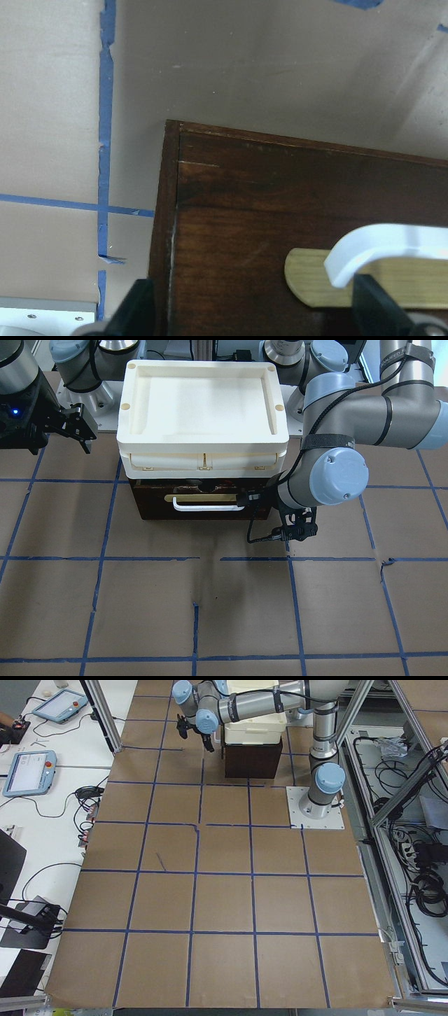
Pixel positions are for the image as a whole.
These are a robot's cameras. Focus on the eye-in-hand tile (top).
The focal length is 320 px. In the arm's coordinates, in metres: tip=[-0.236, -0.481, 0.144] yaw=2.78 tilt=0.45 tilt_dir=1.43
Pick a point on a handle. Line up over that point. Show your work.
Handle: pixel (385, 245)
Spot straight below the gripper: (239, 230)
Offset right in the image: about 0.072 m
Offset up in the image: about 0.010 m, ignoring height (the point only appears below the landing spot because of the viewpoint)
Image right, in the arm's axes = (cos(yaw), sin(yaw)) = (cos(2.78), sin(2.78)) = (-0.935, 0.354)
Image up, in the arm's axes = (-sin(yaw), cos(yaw)) = (-0.354, -0.935)
Move = offset right * image right + offset up * image up = 0.072 * (-0.935, 0.354) + 0.010 * (-0.354, -0.935) = (-0.071, 0.016) m
Goal = tip + move = (-0.236, -0.481) + (-0.071, 0.016) = (-0.307, -0.465) m
Length of the move = sqrt((-0.071)^2 + 0.016^2) = 0.073 m
Lined up before moving (within 0.02 m)? 0.073 >= 0.02, so no
